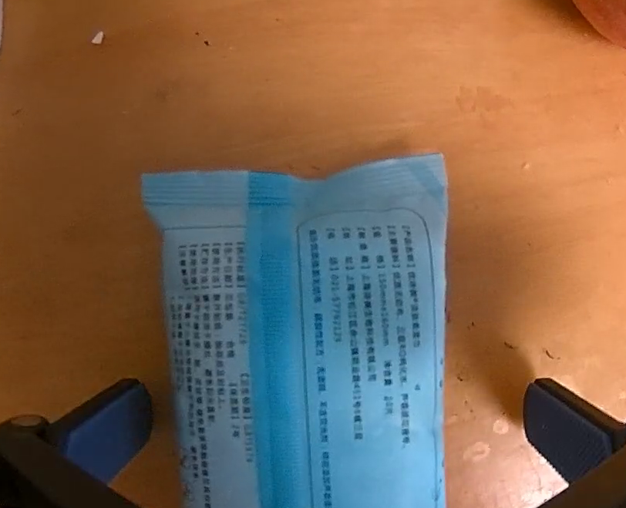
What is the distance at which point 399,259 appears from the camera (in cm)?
13.2

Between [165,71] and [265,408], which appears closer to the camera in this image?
[265,408]

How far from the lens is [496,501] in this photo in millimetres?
146

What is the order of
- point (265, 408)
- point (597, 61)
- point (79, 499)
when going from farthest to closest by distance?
point (597, 61), point (265, 408), point (79, 499)

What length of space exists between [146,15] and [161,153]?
4.3 centimetres

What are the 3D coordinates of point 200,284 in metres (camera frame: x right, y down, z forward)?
(-0.026, 0.007, 0.130)

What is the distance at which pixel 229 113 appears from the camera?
0.152 metres

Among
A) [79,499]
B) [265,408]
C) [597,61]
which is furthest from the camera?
[597,61]

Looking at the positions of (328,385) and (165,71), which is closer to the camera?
(328,385)

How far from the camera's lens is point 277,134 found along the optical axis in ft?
0.497

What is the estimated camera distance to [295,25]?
0.152m

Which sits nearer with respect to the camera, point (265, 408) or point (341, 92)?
point (265, 408)

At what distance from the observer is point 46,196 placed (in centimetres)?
15.4

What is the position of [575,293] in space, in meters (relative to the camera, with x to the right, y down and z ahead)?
(0.073, 0.011, 0.147)

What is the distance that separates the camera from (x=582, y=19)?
14.9cm

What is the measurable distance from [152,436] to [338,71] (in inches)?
4.46

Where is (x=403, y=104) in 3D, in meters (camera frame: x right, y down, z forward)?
(0.024, -0.041, 0.150)

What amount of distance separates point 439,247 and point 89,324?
0.319ft

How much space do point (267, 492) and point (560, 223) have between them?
0.340ft

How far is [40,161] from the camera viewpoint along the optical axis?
0.154 m

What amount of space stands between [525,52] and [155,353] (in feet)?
0.440

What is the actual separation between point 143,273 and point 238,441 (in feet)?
0.178

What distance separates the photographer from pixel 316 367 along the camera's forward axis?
0.127m
